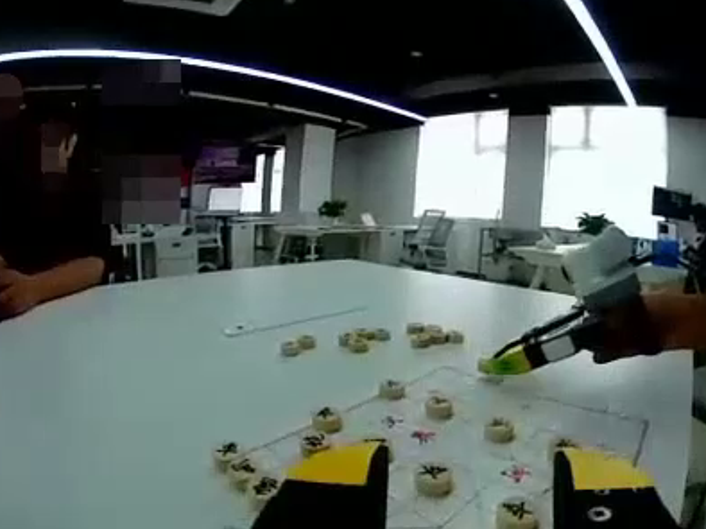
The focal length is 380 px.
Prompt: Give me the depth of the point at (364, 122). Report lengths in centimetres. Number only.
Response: 657.6

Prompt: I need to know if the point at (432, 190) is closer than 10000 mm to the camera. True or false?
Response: true

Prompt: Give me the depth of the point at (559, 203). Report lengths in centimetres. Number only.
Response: 425.3

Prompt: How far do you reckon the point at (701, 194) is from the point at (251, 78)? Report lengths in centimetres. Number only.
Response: 594.5

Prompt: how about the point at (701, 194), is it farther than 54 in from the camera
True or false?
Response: true

